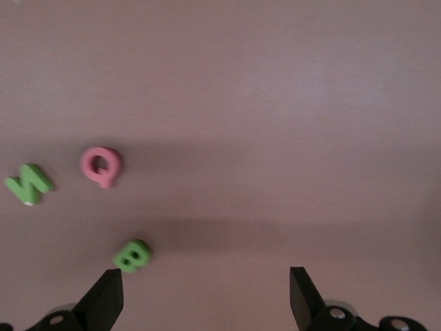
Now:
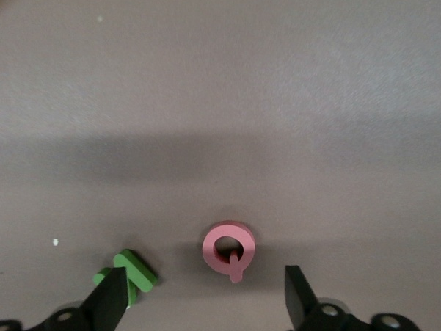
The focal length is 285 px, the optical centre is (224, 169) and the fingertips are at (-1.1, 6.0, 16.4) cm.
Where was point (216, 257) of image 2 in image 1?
[89, 168]
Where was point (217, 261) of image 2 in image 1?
[90, 171]
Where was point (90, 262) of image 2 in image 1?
[3, 169]
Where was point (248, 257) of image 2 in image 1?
[111, 170]
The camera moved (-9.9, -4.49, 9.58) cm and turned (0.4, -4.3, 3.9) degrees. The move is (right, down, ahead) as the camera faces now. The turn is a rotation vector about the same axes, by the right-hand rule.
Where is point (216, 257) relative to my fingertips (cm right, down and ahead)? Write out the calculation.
Match in image 1: (89, 168)
Lens distortion: small
With the camera's turn undone = (89, 168) rotated by (-0.4, 4.3, -3.9) degrees = (115, 178)
Disparity in x = 115 − 216 = -101 px
Pixels from centre = 115 − 224 = -109 px
Depth = (focal length × move right − pixels from centre × move ahead) / disparity = (285 × (-9.9) − (-109) × 9.58) / (-101) = (-2821.5 − (-1044.22)) / (-101) = -1777.28 / (-101) = 17.6 cm
Right of the camera = (x − centre x) × depth / focal length = (216 − 224) × 17.6 / 285 = -0.5 cm
Down from the camera = (y − centre y) × depth / focal length = (257 − 169) × 17.6 / 285 = 5.4 cm
Offset = (right, down, depth) − fingertips = (-0.5, 5.4, 17.6) − (-1.1, 6.0, 16.4) = (0.6, -0.6, 1.2) cm
If I closed now, would that point be between the fingertips? maybe
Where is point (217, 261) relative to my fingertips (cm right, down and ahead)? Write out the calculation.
Match in image 1: (90, 171)
Lens distortion: small
With the camera's turn undone = (90, 171) rotated by (-0.4, 4.3, -3.9) degrees = (116, 181)
Disparity in x = 116 − 217 = -101 px
Pixels from centre = 116 − 224 = -108 px
Depth = (focal length × move right − pixels from centre × move ahead) / disparity = (285 × (-9.9) − (-108) × 9.58) / (-101) = (-2821.5 − (-1034.64)) / (-101) = -1786.86 / (-101) = 17.7 cm
Right of the camera = (x − centre x) × depth / focal length = (217 − 224) × 17.7 / 285 = -0.4 cm
Down from the camera = (y − centre y) × depth / focal length = (261 − 169) × 17.7 / 285 = 5.7 cm
Offset = (right, down, depth) − fingertips = (-0.4, 5.7, 17.7) − (-1.1, 6.0, 16.4) = (0.7, -0.3, 1.3) cm
If I closed now, would that point be between the fingertips? maybe
